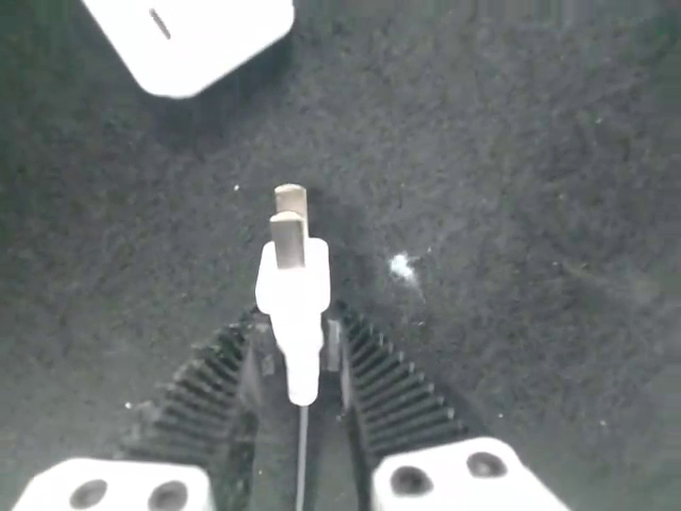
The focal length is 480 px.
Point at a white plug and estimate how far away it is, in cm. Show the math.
Position in the image: (294, 274)
Edges: (255, 295), (329, 295)
Size in the image = 329 - 255 = 74 px
True size ≈ 1.7 cm
Depth = focal length × true size / size in the image = 480 × 1.7 / 74 = 11.0 cm
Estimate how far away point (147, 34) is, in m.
0.082
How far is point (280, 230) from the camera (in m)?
0.095
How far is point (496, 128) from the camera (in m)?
0.110
